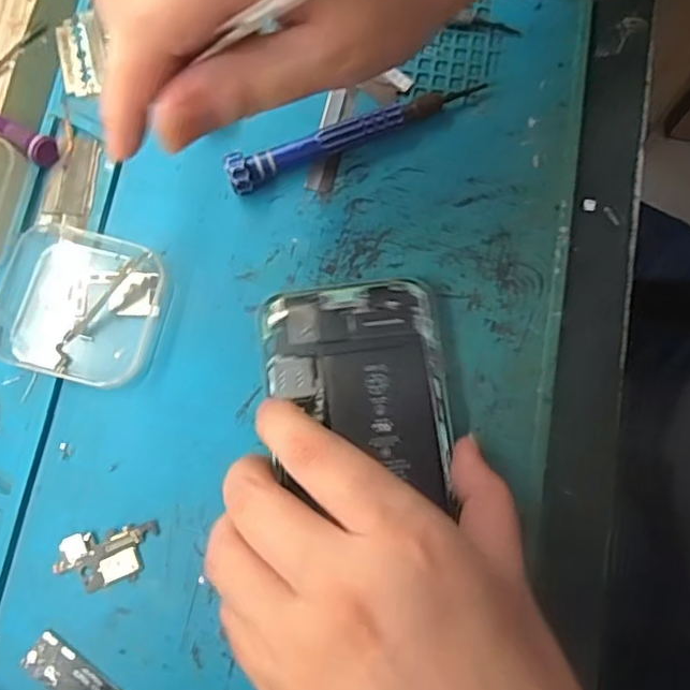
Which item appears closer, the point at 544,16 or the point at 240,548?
the point at 240,548

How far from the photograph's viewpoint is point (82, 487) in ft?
0.815

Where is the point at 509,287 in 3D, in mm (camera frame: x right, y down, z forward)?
(71, -25, 266)

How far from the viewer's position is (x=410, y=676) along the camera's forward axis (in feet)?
0.505

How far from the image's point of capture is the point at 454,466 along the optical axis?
233 mm

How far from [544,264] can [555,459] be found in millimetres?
84

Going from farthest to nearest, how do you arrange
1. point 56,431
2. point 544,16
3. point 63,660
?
1. point 544,16
2. point 56,431
3. point 63,660

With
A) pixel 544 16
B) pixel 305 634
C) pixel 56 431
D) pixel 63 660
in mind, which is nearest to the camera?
pixel 305 634

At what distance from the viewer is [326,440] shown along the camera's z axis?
190mm

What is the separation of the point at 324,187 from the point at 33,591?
208 mm

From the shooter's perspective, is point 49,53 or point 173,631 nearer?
point 173,631

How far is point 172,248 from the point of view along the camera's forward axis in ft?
0.903

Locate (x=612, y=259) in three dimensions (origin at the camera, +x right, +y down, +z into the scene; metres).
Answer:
(0.118, -0.038, 0.270)

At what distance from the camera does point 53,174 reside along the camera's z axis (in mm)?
282

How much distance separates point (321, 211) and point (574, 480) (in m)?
0.159

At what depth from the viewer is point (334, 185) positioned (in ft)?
0.919

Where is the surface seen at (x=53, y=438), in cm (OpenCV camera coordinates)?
(-12.3, 4.0, 25.6)

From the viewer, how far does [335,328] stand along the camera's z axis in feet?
0.851

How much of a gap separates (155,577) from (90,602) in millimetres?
26

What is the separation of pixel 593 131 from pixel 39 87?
0.263 m

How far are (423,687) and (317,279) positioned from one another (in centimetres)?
16.8

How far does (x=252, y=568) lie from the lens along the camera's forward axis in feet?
0.597

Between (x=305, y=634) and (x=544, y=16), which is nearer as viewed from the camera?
(x=305, y=634)
